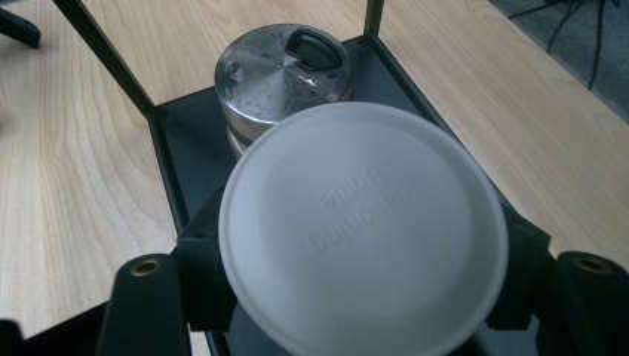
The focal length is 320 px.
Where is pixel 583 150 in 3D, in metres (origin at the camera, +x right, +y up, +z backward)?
(0.211, 0.022, -0.250)

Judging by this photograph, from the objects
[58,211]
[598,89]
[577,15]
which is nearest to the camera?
[58,211]

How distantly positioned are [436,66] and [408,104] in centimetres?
6.2

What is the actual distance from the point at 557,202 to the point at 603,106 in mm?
113

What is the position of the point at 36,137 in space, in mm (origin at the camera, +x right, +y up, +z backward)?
(-227, 33, -262)

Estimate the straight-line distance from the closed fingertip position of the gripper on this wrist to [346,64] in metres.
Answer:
0.057

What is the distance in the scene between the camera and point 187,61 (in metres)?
0.299

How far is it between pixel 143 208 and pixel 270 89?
0.527ft

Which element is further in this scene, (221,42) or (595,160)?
(221,42)

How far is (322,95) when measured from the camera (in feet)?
0.409

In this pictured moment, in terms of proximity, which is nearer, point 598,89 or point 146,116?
point 146,116

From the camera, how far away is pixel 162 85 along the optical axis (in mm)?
285

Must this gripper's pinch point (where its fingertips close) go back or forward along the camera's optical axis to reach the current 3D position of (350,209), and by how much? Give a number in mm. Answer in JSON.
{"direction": "back", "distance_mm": 52}

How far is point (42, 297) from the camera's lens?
20.3 centimetres

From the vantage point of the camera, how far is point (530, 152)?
0.250 meters

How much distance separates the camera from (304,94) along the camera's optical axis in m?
0.124

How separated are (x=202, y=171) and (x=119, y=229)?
0.069 meters

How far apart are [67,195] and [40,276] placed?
0.193ft

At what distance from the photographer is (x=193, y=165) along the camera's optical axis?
0.235 metres

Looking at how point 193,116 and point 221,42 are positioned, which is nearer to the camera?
point 193,116

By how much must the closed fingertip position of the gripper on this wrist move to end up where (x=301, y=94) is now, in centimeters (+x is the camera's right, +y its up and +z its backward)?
(-1.3, 3.9, -1.1)

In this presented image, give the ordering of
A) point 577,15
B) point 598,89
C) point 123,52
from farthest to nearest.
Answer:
point 577,15
point 598,89
point 123,52

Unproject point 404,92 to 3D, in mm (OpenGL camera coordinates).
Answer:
(76, 71, -270)

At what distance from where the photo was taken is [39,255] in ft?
0.707

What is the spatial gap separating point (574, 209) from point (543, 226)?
2.9 centimetres

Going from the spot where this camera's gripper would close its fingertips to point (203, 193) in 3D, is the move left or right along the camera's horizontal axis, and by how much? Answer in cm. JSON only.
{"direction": "left", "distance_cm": 8.5}

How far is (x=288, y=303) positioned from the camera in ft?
0.174
